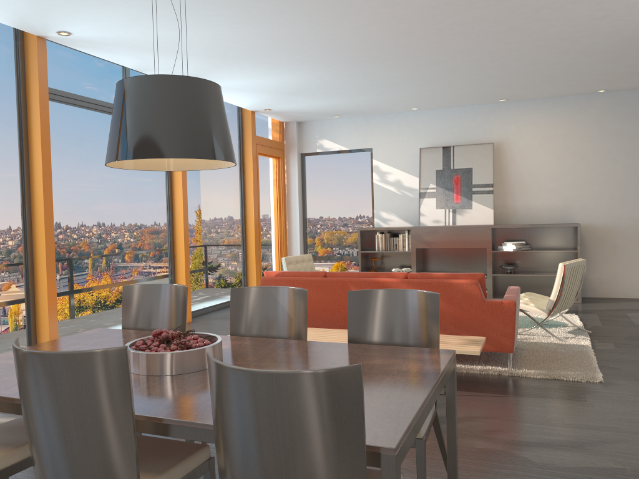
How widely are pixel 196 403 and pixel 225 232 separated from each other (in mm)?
6849

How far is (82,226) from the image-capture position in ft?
19.6

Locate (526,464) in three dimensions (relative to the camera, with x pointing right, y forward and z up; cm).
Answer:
(111, 296, -123)

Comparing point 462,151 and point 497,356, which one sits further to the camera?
point 462,151

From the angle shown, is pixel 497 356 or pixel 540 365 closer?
pixel 540 365

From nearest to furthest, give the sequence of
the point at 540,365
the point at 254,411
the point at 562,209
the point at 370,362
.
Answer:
the point at 254,411
the point at 370,362
the point at 540,365
the point at 562,209

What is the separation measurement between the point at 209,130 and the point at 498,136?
7.64 meters

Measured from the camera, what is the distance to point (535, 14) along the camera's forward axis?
502 centimetres

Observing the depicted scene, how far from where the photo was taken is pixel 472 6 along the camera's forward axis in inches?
189

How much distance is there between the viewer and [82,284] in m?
5.95

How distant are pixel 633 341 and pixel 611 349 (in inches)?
19.5

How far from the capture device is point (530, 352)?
17.0 ft

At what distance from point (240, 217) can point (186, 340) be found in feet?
22.2

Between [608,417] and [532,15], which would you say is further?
[532,15]

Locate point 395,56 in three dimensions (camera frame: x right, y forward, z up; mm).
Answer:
(854, 6231, 2008)

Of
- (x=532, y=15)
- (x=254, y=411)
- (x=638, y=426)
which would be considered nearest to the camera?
(x=254, y=411)

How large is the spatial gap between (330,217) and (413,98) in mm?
2788

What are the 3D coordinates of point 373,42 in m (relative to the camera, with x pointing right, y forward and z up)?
(0.56, 5.72, 1.98)

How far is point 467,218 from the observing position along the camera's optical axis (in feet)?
29.3

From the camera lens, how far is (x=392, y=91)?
797 cm

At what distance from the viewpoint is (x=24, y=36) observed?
208 inches

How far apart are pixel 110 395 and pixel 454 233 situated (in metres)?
7.53

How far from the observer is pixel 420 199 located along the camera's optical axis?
927 cm
